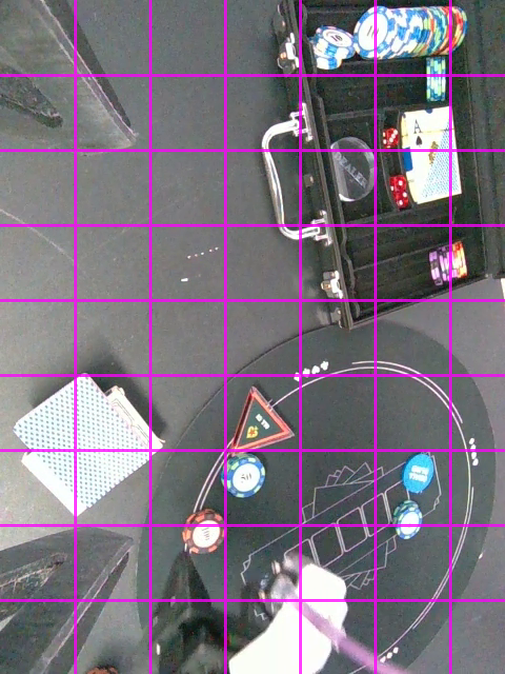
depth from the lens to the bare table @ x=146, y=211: 350 millimetres.
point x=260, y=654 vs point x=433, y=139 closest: Point x=260, y=654.
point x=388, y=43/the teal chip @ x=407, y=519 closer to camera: Point x=388, y=43.
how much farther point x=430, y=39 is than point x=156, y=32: 62 millimetres.
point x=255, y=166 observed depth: 384 millimetres.
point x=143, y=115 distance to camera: 341 millimetres.
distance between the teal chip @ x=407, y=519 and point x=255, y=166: 438 millimetres.
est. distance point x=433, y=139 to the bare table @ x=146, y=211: 312 millimetres.
